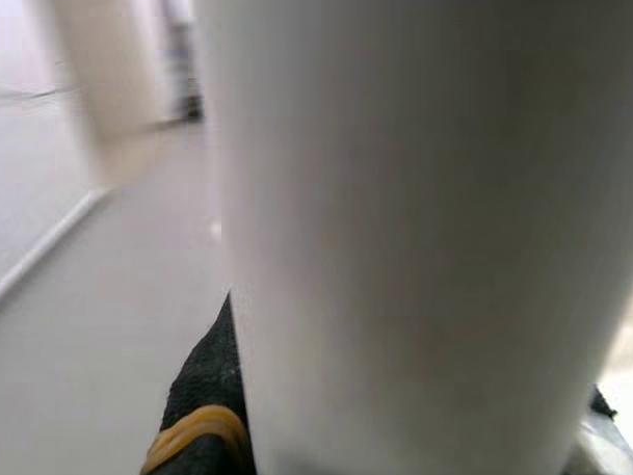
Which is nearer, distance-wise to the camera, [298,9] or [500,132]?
[500,132]

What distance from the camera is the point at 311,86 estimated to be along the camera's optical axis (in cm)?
6.0

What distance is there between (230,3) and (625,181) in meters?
0.06

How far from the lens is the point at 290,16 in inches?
2.90

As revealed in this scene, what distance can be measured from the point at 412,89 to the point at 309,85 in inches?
0.73

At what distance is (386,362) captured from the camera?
63 millimetres

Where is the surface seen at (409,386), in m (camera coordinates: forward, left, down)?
(0.076, -0.017, 0.027)

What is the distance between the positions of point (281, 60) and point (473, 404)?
0.215ft

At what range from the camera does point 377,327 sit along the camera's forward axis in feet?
0.19

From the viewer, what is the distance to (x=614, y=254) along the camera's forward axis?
0.186 ft

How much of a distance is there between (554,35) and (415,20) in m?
0.03

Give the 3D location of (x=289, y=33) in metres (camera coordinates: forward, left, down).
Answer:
(0.071, 0.005, -0.035)

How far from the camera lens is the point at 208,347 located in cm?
7.4

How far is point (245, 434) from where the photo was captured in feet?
0.25

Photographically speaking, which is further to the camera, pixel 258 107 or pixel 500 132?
pixel 258 107

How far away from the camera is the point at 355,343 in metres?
0.06

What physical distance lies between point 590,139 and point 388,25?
0.118 ft

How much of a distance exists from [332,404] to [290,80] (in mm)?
63

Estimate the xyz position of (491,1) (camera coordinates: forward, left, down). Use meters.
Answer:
(0.065, -0.028, -0.037)

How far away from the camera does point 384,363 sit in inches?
2.49

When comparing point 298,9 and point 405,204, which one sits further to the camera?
point 298,9
